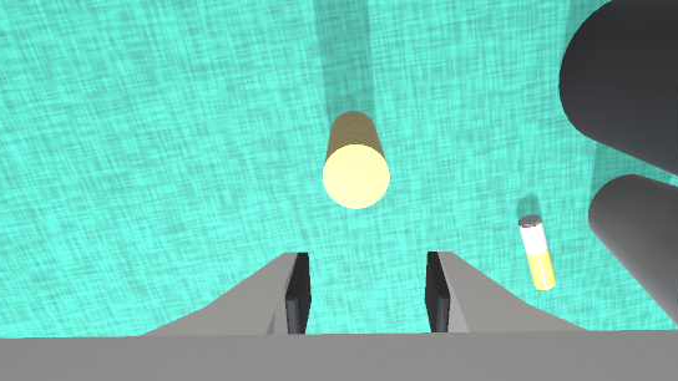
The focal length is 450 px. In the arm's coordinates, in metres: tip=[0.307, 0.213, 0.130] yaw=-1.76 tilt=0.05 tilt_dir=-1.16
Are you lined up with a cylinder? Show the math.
Cylinder: at (355, 162)
Where the gripper would land: (358, 165)
Gap right in the picture: about -0.001 m
Gap up in the picture: about 0.002 m
Picture right, in the arm's axes = (cos(yaw), sin(yaw)) = (cos(-1.76), sin(-1.76)) = (-0.188, -0.982)
Picture up, in the arm's axes = (-sin(yaw), cos(yaw)) = (0.982, -0.188)
Move = gap right * picture right + gap up * picture up = -0.001 * (-0.188, -0.982) + 0.002 * (0.982, -0.188) = (0.002, 0.001) m
New position = tip + move = (0.307, 0.213) + (0.002, 0.001) = (0.309, 0.214) m
Length of the move = sqrt(0.002^2 + 0.001^2) = 0.002 m
Lined up (within 0.02 m)? 0.002 < 0.02, so yes
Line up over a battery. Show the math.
Battery: at (537, 252)
Where the gripper would land: (358, 165)
Gap right in the picture: about 0.114 m
Gap up in the picture: about -0.076 m
Picture right, in the arm's axes = (cos(yaw), sin(yaw)) = (cos(-1.76), sin(-1.76)) = (-0.188, -0.982)
Picture up, in the arm's axes = (-sin(yaw), cos(yaw)) = (0.982, -0.188)
Move = gap right * picture right + gap up * picture up = 0.114 * (-0.188, -0.982) + (-0.076) * (0.982, -0.188) = (-0.096, -0.098) m
New position = tip + move = (0.307, 0.213) + (-0.096, -0.098) = (0.211, 0.115) m
Length of the move = sqrt((-0.096)^2 + (-0.098)^2) = 0.137 m
Lined up to begin with (within 0.02 m)? 0.137 >= 0.02, so no
